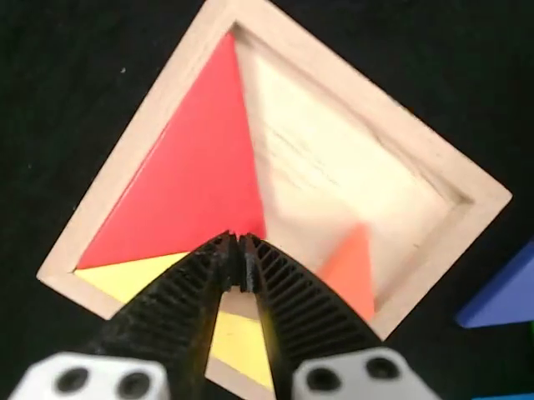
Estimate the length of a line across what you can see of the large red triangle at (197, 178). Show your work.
True size ~ 4.5 cm
Edge pixels: (152, 149), (263, 221)
Size in the image = sqrt((263 - 152)**2 + (221 - 149)**2) = 132 px
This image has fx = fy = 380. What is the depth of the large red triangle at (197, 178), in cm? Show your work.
Depth = focal length * true size / size in the image = 380 * 4.5 / 132 = 13.0 cm
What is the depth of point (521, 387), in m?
0.16
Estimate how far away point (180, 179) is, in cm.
12.8
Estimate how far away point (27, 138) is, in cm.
13.0
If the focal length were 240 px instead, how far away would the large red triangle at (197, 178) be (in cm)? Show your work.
Depth = focal length * true size / size in the image = 240 * 4.5 / 132 = 8.2 cm
